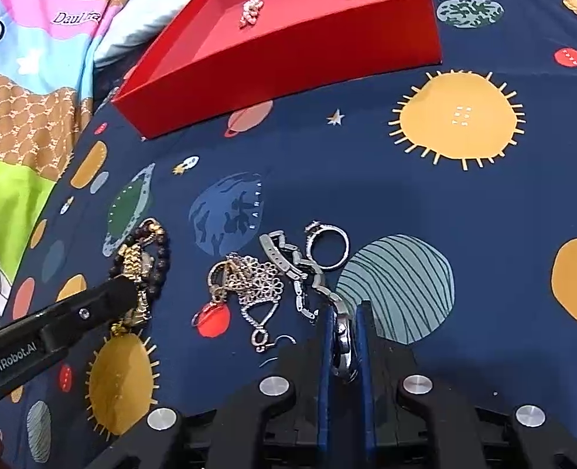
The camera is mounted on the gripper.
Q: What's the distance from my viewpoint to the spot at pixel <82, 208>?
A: 0.292 m
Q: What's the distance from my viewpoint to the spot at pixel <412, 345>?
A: 0.125 m
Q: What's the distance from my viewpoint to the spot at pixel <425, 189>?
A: 0.152 m
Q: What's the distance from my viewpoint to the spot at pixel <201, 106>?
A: 0.246 m
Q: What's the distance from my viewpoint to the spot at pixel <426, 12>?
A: 0.155 m
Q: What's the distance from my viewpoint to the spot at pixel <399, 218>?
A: 0.152 m
